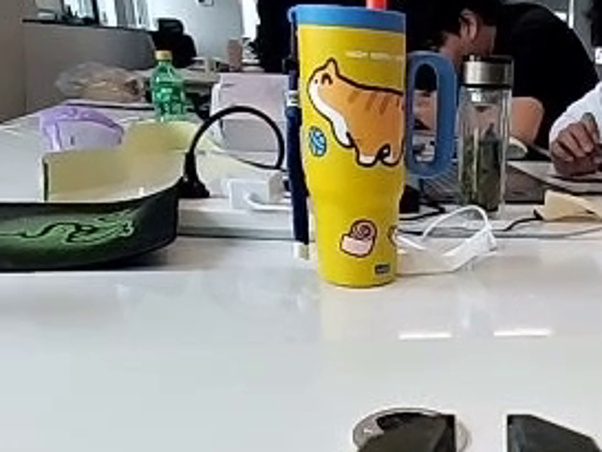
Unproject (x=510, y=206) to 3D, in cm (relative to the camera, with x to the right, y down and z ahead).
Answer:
(28.4, -3.5, 92.0)

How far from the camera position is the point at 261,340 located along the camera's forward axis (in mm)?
460

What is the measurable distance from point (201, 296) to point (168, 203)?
0.196 meters

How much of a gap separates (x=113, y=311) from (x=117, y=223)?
0.265m

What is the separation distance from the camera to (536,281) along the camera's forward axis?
580 millimetres

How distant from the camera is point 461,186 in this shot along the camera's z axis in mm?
871

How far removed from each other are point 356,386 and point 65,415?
147 mm

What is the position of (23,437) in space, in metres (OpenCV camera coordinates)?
(-0.130, 0.102, 0.347)

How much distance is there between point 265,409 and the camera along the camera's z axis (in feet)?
1.188

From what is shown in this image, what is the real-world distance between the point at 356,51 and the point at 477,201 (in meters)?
0.383

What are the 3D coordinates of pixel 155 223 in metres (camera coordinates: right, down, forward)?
(-0.130, 0.003, 0.697)

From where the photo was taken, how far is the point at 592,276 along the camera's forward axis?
23.34 inches

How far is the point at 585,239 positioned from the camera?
0.744m

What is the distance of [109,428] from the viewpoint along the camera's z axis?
1.146ft

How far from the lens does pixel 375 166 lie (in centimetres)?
55.6

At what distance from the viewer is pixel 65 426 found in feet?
1.163
